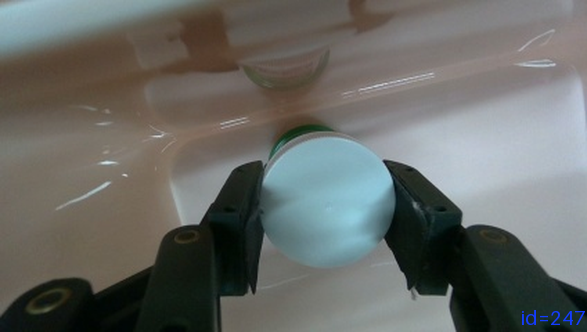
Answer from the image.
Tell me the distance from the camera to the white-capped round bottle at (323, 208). 89 mm
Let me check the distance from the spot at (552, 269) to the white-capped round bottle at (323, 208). 149 mm
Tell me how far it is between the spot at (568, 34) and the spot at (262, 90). 141 mm
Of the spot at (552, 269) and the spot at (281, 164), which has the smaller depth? the spot at (281, 164)
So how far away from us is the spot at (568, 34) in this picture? 136 mm
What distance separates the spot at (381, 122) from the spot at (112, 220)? 141 mm
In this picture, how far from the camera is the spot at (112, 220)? 149 mm
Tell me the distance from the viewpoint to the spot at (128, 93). 139 mm
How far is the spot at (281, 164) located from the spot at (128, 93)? 96 mm
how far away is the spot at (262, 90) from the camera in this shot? 139 mm
